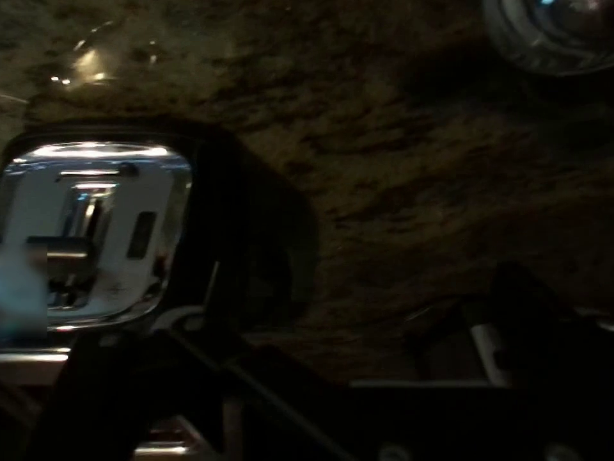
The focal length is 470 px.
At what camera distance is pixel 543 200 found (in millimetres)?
454

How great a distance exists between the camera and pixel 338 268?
0.52 meters

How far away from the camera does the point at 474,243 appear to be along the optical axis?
50.1 cm

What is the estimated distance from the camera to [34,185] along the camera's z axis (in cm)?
30.9

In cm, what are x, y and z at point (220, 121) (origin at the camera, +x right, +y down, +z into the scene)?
(-6.6, -8.4, 35.8)

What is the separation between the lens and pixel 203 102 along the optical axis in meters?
0.34

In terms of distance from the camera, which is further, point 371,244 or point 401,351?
point 401,351

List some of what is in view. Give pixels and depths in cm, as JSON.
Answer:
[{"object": "bowl", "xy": [582, 35], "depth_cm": 32.1}]

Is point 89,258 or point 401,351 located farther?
point 401,351

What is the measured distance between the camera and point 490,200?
44.8 cm

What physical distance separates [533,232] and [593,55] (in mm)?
202

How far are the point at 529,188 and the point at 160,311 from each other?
34.4cm

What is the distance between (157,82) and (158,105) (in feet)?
0.06

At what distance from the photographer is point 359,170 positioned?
408mm

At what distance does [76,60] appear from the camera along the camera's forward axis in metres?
0.31

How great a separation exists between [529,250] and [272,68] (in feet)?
1.14

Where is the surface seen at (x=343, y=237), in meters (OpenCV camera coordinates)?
(0.037, 0.008, 0.481)

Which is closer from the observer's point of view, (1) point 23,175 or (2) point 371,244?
(1) point 23,175
